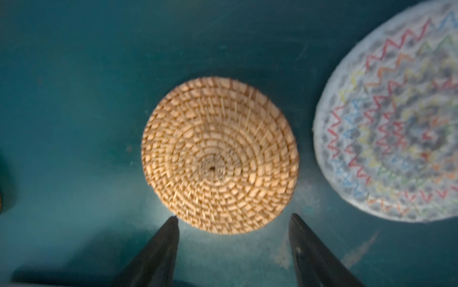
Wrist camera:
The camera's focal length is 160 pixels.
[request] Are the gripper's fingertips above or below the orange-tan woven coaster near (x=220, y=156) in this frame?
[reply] below
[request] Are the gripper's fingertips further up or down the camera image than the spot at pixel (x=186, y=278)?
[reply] up
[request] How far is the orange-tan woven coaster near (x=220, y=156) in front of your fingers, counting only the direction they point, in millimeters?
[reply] roughly 25 mm
